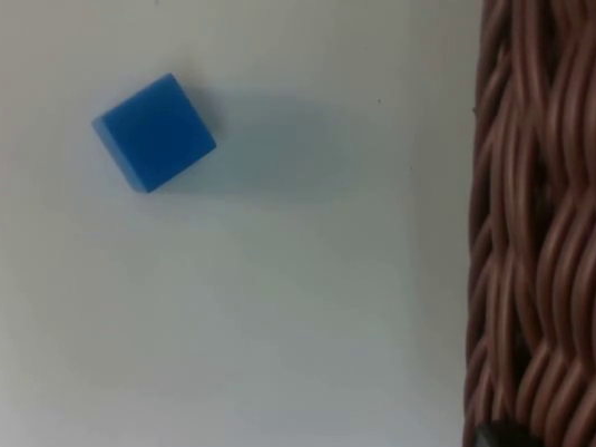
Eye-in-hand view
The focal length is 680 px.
### Tell me how far into the scene the small blue cube located at (154, 133) sits, measured from the camera. Give it in millimetres. A rough figure will do. Leave out the unit.
241

### I'm wondering whether the small blue cube located at (154, 133) is less wide than 48 millimetres. Answer yes or no.
yes

